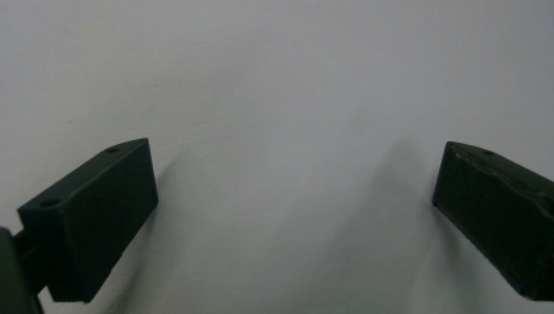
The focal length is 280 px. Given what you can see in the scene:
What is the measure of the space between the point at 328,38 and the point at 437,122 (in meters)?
0.061

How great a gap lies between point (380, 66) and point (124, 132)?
0.112m

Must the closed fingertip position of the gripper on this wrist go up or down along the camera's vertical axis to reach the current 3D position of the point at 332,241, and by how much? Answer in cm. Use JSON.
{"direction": "down", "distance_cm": 2.6}

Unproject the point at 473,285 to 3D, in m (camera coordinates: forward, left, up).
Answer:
(0.092, -0.064, -0.042)

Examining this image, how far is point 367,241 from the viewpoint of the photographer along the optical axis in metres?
0.096

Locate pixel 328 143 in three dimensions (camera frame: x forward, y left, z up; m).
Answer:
(0.111, -0.020, 0.005)

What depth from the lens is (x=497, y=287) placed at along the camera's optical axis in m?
0.092

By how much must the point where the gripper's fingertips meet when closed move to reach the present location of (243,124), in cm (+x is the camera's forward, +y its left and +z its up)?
(0.0, 2.3, 1.5)

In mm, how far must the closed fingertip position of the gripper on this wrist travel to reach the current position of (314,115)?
20

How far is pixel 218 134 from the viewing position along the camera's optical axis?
0.110 metres

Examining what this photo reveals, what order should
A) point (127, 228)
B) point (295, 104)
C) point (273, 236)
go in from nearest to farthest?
point (127, 228), point (273, 236), point (295, 104)

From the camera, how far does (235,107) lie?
0.115m

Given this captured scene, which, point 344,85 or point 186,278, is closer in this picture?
point 186,278

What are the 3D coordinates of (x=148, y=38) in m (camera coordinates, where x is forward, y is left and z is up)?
(0.127, 0.058, 0.053)

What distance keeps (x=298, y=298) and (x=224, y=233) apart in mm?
31

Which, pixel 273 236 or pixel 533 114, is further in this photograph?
pixel 533 114

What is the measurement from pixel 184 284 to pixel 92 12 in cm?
12.9

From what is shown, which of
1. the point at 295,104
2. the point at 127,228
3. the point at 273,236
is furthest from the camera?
the point at 295,104

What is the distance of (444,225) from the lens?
0.327 ft

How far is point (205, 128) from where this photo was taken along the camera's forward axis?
0.110 m

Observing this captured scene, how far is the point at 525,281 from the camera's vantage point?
6.1 cm

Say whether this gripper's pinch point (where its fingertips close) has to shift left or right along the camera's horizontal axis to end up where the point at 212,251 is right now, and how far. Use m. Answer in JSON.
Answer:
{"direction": "left", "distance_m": 0.031}

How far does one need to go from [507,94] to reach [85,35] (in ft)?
0.623

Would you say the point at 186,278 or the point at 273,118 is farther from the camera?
the point at 273,118

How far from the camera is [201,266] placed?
0.295 ft

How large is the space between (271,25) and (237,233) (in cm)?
9.7

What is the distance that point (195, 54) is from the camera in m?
0.124
